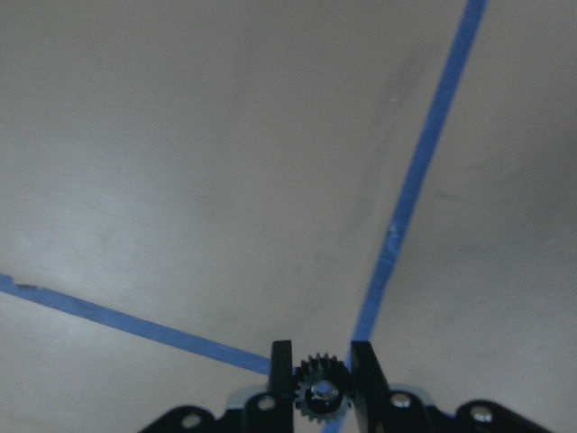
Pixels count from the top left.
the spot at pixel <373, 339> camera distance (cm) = 23.1
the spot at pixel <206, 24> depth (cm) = 21.2
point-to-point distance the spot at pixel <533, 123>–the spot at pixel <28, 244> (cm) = 27.5
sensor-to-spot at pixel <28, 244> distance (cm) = 22.7
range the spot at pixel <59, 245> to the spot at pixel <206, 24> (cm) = 14.1
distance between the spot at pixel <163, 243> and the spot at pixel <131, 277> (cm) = 2.6
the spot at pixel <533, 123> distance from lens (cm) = 21.6
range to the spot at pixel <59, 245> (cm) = 22.7
